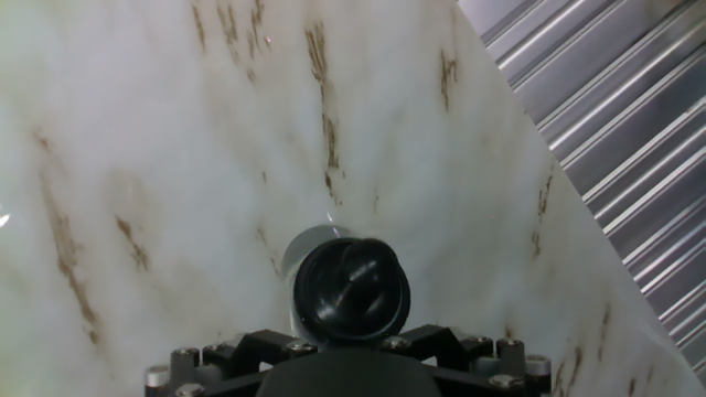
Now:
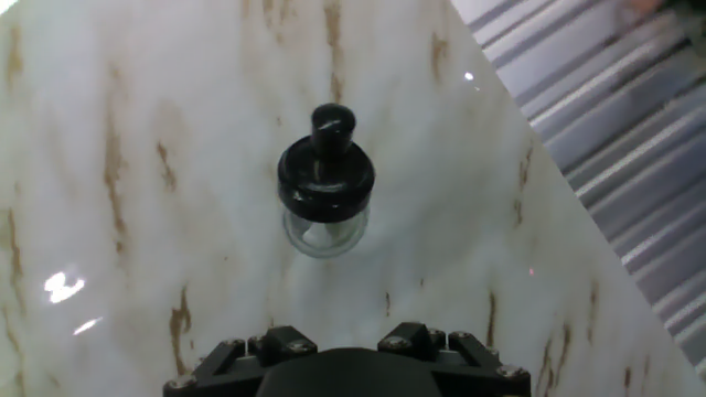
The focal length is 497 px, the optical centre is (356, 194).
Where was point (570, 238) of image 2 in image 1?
[587, 263]
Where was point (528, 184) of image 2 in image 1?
[547, 214]
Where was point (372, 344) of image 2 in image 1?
hidden
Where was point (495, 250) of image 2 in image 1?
[511, 285]
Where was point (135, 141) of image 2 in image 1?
[88, 220]
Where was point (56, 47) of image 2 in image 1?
out of view
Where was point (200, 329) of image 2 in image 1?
out of view
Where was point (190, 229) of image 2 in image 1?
[173, 309]
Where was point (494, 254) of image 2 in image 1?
[510, 289]
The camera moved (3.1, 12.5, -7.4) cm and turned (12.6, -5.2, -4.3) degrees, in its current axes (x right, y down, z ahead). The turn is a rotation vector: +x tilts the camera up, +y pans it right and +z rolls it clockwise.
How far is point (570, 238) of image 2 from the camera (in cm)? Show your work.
In image 1: (587, 263)
Lens distortion: small
With the camera's turn undone = (587, 263) rotated by (-12.6, 5.2, 4.3) degrees = (651, 408)
Parallax in y = 408 - 238 = 170 px
Pixels from centre = 408 - 194 = 214 px
Depth = (focal length * move down - pixels from centre * move ahead) / parallax = (497 * 12.5 - 214 * (-7.4)) / 170 = (6212.5 - (-1583.6)) / 170 = 7796.1 / 170 = 45.9 cm
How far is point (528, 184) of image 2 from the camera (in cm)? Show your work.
In image 1: (547, 214)
Lens distortion: small
With the camera's turn undone = (547, 214) rotated by (-12.6, 5.2, 4.3) degrees = (603, 347)
Parallax in y = 347 - 184 = 163 px
Pixels from centre = 347 - 194 = 153 px
Depth = (focal length * move down - pixels from centre * move ahead) / parallax = (497 * 12.5 - 153 * (-7.4)) / 163 = (6212.5 - (-1132.2)) / 163 = 7344.7 / 163 = 45.1 cm
